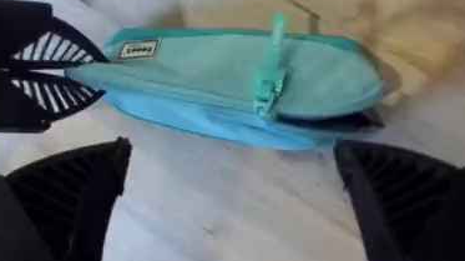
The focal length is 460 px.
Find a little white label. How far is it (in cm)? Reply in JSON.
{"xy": [139, 49], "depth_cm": 35.2}
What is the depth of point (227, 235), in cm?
40.8
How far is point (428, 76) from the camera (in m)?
0.328
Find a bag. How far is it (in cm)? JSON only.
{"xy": [274, 89], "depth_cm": 26.3}
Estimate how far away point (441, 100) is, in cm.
32.7
